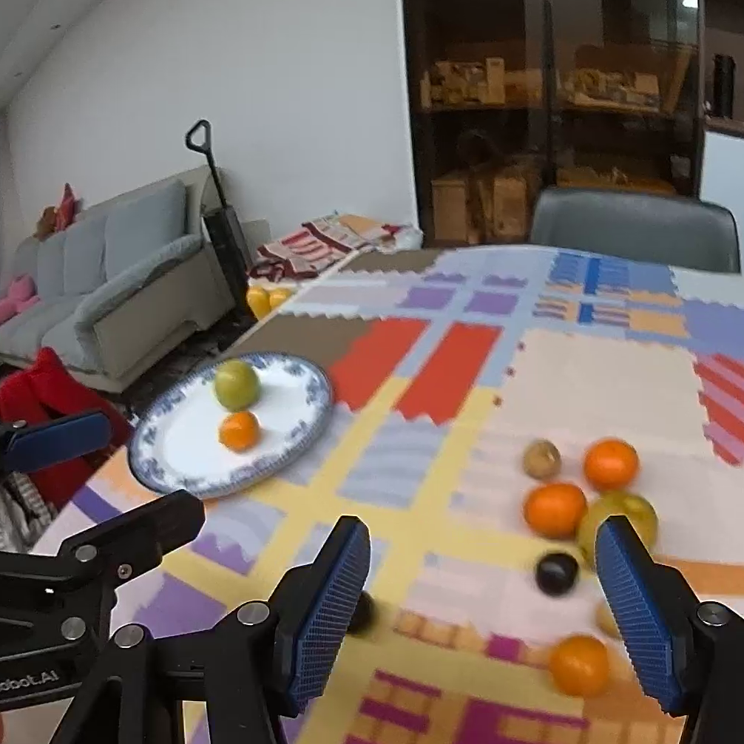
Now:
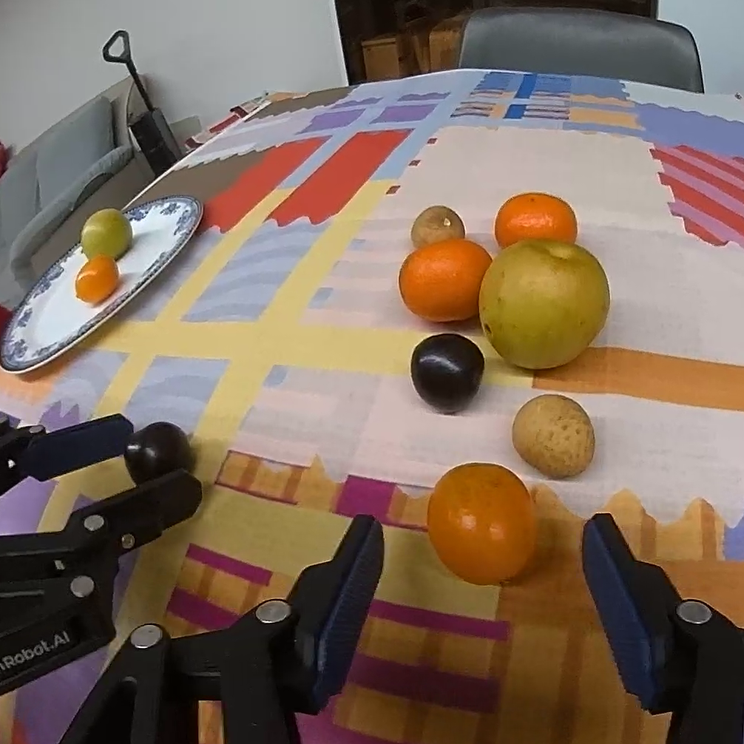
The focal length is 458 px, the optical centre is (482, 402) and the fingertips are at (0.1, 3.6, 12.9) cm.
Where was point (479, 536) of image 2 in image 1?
[579, 671]
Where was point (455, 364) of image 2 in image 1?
[563, 571]
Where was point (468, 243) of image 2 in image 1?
[570, 485]
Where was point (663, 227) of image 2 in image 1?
[697, 450]
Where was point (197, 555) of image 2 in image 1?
[383, 678]
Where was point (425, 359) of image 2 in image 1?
[544, 567]
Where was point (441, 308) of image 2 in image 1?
[552, 531]
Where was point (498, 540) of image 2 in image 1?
[589, 673]
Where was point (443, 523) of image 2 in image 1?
[562, 665]
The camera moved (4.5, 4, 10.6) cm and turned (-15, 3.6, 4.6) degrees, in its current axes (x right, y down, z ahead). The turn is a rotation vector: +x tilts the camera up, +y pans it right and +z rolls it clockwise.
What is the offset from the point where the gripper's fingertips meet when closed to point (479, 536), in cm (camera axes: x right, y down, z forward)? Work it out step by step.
Same point in image 1: (579, 671)
Lens distortion: too large to triangulate
Depth ≈ 11.5 cm
Right of the camera = (x - centre x) · depth / focal length = (479 - 482) · 11.5 / 458 = -0.1 cm
Down from the camera = (y - centre y) · depth / focal length = (536 - 402) · 11.5 / 458 = 3.4 cm
Offset = (right, down, depth) - fingertips = (-0.1, 3.4, 11.5) - (0.1, 3.6, 12.9) = (-0.2, -0.2, -1.4) cm
Would closing now pinch that exact spot? yes
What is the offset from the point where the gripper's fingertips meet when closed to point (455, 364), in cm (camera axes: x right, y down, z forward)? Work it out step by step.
Same point in image 1: (563, 571)
Lens distortion: too large to triangulate
Depth ≈ 15.7 cm
Right of the camera = (x - centre x) · depth / focal length = (455 - 482) · 15.7 / 458 = -0.9 cm
Down from the camera = (y - centre y) · depth / focal length = (364 - 402) · 15.7 / 458 = -1.3 cm
Offset = (right, down, depth) - fingertips = (-0.9, -1.3, 15.7) - (0.1, 3.6, 12.9) = (-1.0, -4.9, 2.8) cm
Would closing now pinch that exact spot? no
